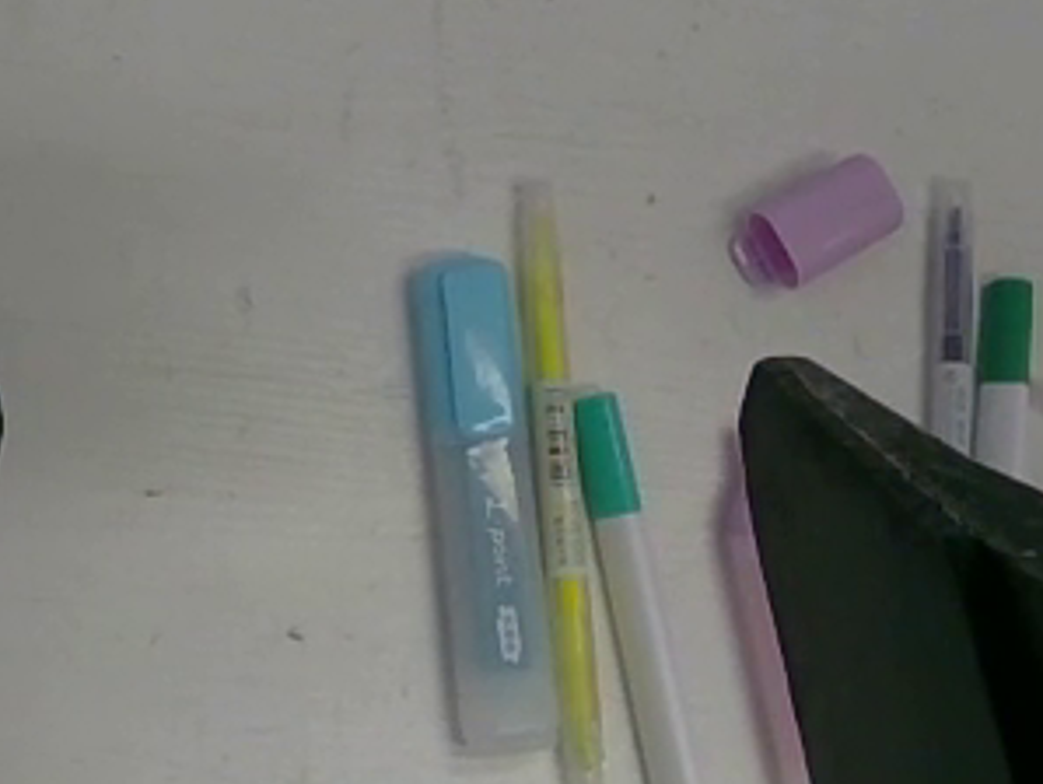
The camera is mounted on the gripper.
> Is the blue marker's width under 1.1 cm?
no
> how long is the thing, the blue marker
12.1 cm
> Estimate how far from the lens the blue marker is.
33.1 cm
